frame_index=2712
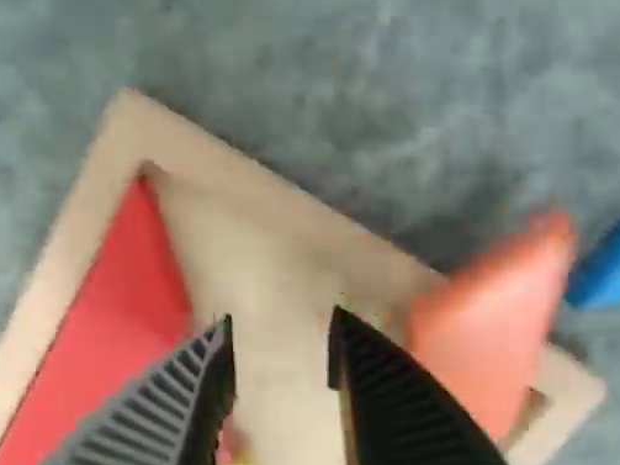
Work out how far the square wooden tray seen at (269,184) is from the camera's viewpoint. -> approx. 111 mm
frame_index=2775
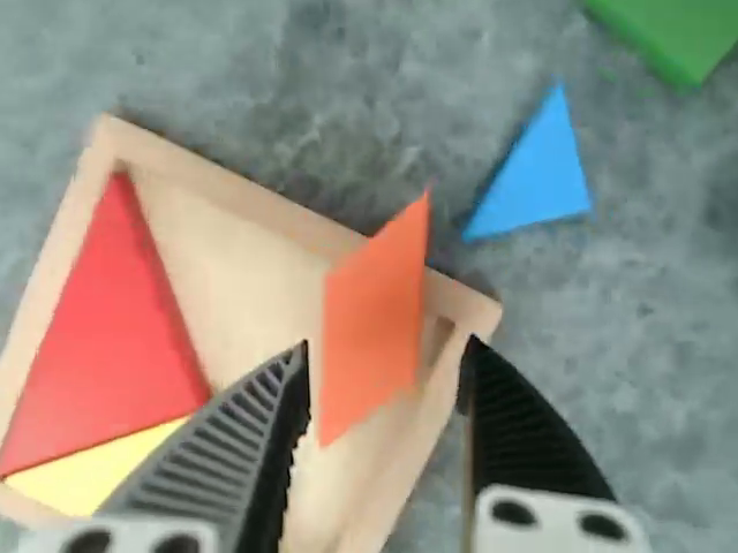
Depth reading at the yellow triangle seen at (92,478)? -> approx. 152 mm
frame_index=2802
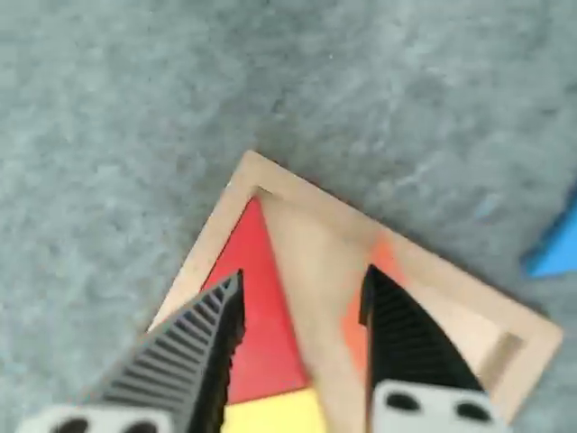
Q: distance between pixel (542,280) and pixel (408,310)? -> approx. 69 mm
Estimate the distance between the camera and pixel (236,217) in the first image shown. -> approx. 117 mm
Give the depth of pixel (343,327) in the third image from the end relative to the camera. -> approx. 117 mm
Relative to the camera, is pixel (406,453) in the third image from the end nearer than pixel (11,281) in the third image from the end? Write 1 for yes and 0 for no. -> 1
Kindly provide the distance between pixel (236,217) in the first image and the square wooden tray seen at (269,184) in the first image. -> approx. 12 mm
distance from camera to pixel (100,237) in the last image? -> approx. 160 mm
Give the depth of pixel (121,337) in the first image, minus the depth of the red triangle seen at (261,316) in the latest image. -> -27 mm
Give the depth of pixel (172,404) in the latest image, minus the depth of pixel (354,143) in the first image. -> -41 mm
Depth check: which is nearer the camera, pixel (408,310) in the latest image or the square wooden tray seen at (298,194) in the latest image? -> pixel (408,310) in the latest image
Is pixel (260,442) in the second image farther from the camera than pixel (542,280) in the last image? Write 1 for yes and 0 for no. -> 0
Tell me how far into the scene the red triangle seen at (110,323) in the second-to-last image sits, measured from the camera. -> approx. 146 mm
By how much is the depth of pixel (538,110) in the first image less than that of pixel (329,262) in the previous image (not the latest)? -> 29 mm
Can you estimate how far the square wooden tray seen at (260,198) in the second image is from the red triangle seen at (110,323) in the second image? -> approx. 55 mm
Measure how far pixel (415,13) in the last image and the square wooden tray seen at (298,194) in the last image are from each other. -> approx. 74 mm
